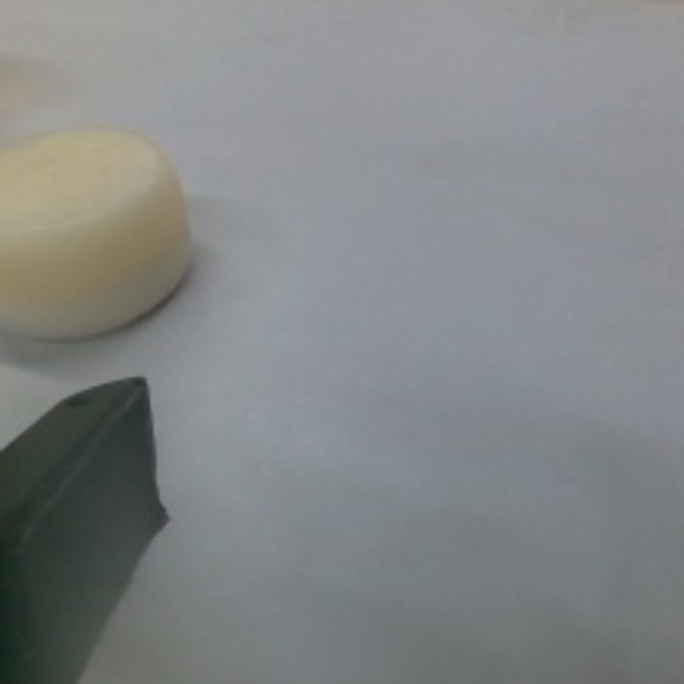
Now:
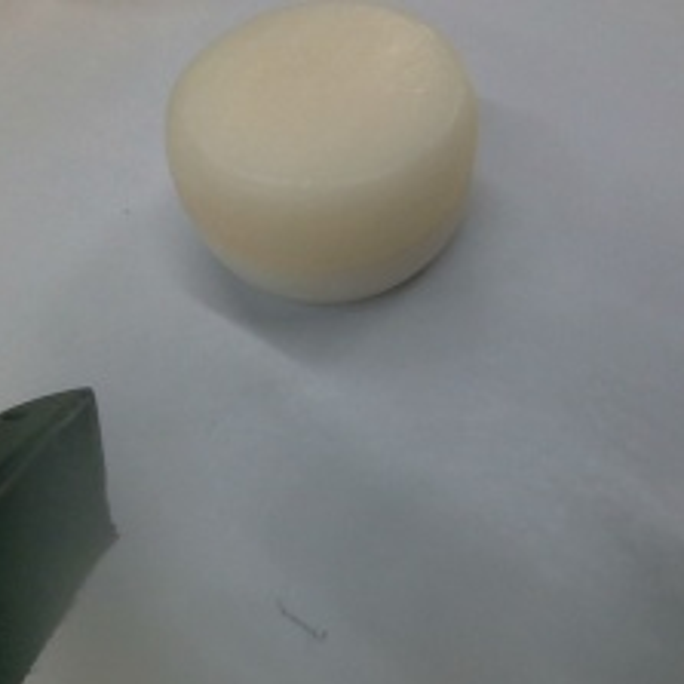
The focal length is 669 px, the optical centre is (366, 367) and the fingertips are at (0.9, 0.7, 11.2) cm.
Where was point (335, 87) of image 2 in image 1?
[62, 171]
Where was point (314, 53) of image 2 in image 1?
[46, 155]
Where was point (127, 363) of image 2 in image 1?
out of view
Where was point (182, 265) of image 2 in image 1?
out of view
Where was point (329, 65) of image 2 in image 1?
[57, 160]
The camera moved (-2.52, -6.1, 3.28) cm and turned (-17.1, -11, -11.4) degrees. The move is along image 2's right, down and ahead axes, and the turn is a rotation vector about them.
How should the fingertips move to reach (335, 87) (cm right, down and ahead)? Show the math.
In image 1: (62, 171)
Lens distortion: small
Without the rotation = (62, 171) rotated by (17.1, 11, 11.4) degrees = (240, -104)
Disparity in y = -104 - 87 = -191 px
Pixels from centre = -104 - 367 = -471 px
Depth = (focal length × move down - pixels from centre × move ahead) / disparity = (669 × (-6.1) - (-471) × 3.28) / (-191) = (-4080.9 - (-1544.88)) / (-191) = -2536.02 / (-191) = 13.3 cm
Right of the camera = (x - centre x) × depth / focal length = (335 - 366) × 13.3 / 669 = -0.6 cm
Down from the camera = (y - centre y) × depth / focal length = (87 - 367) × 13.3 / 669 = -5.6 cm
Offset = (right, down, depth) - fingertips = (-0.6, -5.6, 13.3) - (0.9, 0.7, 11.2) = (-1.5, -6.3, 2.1) cm
Between the fingers? no
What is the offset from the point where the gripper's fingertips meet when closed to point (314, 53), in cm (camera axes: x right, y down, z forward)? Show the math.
In image 1: (46, 155)
Lens distortion: small
Without the rotation = (46, 155) rotated by (17.1, 11, 11.4) degrees = (226, -126)
Disparity in y = -126 - 53 = -179 px
Pixels from centre = -126 - 367 = -493 px
Depth = (focal length × move down - pixels from centre × move ahead) / disparity = (669 × (-6.1) - (-493) × 3.28) / (-179) = (-4080.9 - (-1617.04)) / (-179) = -2463.86 / (-179) = 13.8 cm
Right of the camera = (x - centre x) × depth / focal length = (314 - 366) × 13.8 / 669 = -1.1 cm
Down from the camera = (y - centre y) × depth / focal length = (53 - 367) × 13.8 / 669 = -6.5 cm
Offset = (right, down, depth) - fingertips = (-1.1, -6.5, 13.8) - (0.9, 0.7, 11.2) = (-2.0, -7.2, 2.6) cm
Between the fingers? no
